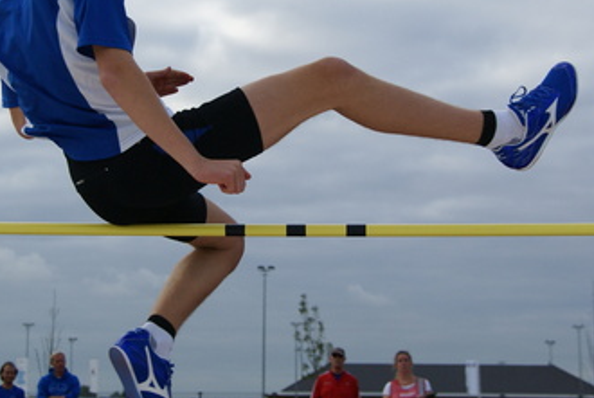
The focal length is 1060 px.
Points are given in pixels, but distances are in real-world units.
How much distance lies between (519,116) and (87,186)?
3.95ft

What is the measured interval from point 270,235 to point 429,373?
51125mm

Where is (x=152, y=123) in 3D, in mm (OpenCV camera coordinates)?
(-330, -172, 2408)

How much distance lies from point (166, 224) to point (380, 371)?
52071 millimetres

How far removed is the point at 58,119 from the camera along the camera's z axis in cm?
258

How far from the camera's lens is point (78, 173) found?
2.64 m

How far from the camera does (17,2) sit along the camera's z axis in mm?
2536

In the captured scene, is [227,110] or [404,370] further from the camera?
[404,370]

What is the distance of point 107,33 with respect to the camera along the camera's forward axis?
2.37 meters

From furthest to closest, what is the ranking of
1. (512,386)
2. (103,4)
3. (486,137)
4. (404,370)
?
(512,386) → (404,370) → (486,137) → (103,4)

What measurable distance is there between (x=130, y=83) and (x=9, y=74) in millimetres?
391

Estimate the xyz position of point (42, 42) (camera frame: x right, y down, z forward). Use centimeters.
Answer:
(-60, -37, 245)

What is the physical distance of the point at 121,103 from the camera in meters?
2.39

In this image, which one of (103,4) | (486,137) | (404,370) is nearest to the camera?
(103,4)

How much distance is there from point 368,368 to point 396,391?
46600 mm

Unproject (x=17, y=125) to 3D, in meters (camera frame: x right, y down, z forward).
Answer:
(-0.78, -0.20, 2.91)

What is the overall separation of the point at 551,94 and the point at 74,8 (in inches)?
55.5

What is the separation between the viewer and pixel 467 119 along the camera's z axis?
114 inches

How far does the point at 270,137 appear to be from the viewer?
2687mm

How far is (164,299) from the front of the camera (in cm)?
285

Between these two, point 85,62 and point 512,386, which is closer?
point 85,62

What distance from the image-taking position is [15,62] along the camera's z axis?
8.27 ft

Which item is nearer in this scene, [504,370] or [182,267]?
[182,267]
